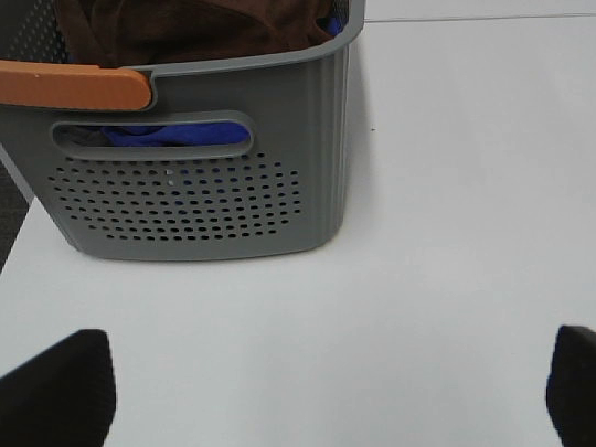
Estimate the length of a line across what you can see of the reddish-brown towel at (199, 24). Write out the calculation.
Physical size ≈ 23.1 cm
Opposite edges: (59, 24), (319, 24)
Size in pixels = 319 - 59 = 260 px
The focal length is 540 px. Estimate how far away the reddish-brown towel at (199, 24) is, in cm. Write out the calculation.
Depth = focal length × physical size / size in pixels = 540 × 23.1 / 260 = 48.0 cm
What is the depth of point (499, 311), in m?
0.41
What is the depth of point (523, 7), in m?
0.71
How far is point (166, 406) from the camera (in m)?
0.37
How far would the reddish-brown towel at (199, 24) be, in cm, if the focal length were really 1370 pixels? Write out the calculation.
Depth = focal length × physical size / size in pixels = 1370 × 23.1 / 260 = 121.7 cm
